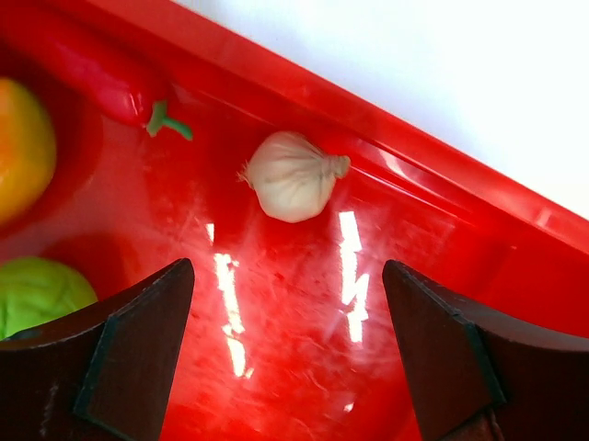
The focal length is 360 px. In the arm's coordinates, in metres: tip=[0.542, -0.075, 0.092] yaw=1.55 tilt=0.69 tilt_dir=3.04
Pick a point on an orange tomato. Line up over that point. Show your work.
Orange tomato: at (28, 137)
Going straight down, the gripper lands at: (285, 234)
Gap right in the image ≈ -0.122 m
Gap up in the image ≈ 0.055 m
Image right, in the arm's axes = (cos(yaw), sin(yaw)) = (cos(1.55), sin(1.55)) = (0.021, 1.000)
Image up, in the arm's axes = (-sin(yaw), cos(yaw)) = (-1.000, 0.021)
Move = gap right × image right + gap up × image up = -0.122 × (0.021, 1.000) + 0.055 × (-1.000, 0.021) = (-0.058, -0.121) m
Goal = tip + move = (0.542, -0.075) + (-0.058, -0.121) = (0.484, -0.196) m
Distance to move = √((-0.058)² + (-0.121)²) = 0.134 m
Lined up before the move (within 0.02 m)? 0.134 ≥ 0.02, so no
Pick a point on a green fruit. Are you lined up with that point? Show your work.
Green fruit: at (41, 289)
Going straight down, the gripper lands at: (285, 234)
Gap right in the image ≈ -0.118 m
Gap up in the image ≈ -0.016 m
Image right, in the arm's axes = (cos(yaw), sin(yaw)) = (cos(1.55), sin(1.55)) = (0.021, 1.000)
Image up, in the arm's axes = (-sin(yaw), cos(yaw)) = (-1.000, 0.021)
Move = gap right × image right + gap up × image up = -0.118 × (0.021, 1.000) + (-0.016) × (-1.000, 0.021) = (0.014, -0.118) m
Goal = tip + move = (0.542, -0.075) + (0.014, -0.118) = (0.556, -0.193) m
Distance to move = √(0.014² + (-0.118)²) = 0.119 m
Lined up (within 0.02 m)? 0.119 ≥ 0.02, so no
